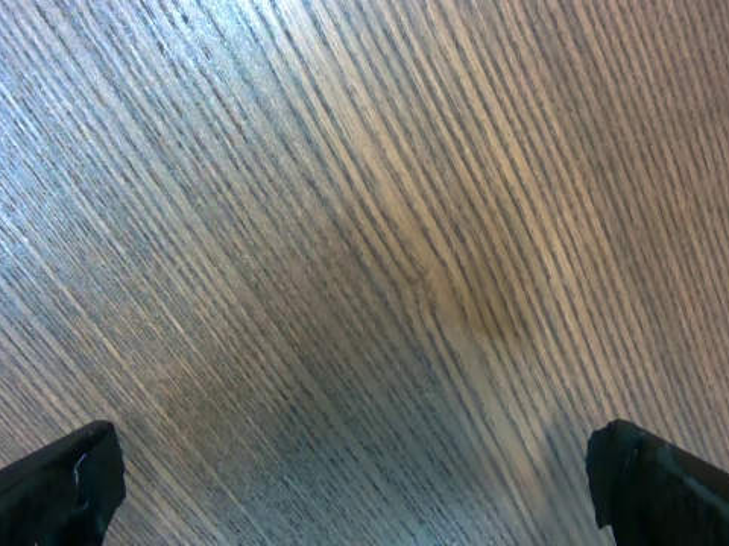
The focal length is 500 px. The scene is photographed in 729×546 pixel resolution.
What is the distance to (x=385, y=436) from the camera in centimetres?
11.6

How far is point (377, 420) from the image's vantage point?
11.5cm

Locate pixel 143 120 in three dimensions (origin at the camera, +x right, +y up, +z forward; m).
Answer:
(-0.044, 0.030, 0.097)

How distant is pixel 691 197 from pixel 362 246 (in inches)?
3.00

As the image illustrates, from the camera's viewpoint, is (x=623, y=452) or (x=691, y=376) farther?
(x=691, y=376)

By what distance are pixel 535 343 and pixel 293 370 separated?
56 millimetres

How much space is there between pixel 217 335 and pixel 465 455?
0.215ft

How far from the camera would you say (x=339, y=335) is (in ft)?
0.360

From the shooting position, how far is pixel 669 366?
120 millimetres

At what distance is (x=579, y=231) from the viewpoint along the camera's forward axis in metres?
0.110

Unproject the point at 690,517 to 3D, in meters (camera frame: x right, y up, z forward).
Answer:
(0.047, -0.035, 0.070)

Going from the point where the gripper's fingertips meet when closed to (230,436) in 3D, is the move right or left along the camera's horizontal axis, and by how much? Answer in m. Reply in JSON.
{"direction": "left", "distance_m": 0.030}

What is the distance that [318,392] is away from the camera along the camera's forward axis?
0.367 feet

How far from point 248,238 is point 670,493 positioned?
87 mm

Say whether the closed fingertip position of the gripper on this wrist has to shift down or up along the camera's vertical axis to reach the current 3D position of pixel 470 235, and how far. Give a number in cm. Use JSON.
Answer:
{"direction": "up", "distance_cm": 4.2}

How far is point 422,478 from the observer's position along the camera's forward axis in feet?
0.391

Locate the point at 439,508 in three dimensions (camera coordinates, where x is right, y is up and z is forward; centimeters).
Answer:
(1.9, -5.9, 12.2)

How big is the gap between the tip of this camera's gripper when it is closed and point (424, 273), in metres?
0.039

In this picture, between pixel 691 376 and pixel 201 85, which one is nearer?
pixel 201 85

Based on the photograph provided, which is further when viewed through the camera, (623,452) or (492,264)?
(492,264)

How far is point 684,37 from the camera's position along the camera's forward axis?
104 millimetres

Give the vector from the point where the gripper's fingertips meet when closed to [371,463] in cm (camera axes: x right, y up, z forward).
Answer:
(0.2, -1.1, 2.2)

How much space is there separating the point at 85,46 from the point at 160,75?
0.047 feet

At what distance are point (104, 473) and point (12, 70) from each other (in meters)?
0.078

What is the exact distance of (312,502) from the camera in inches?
4.62
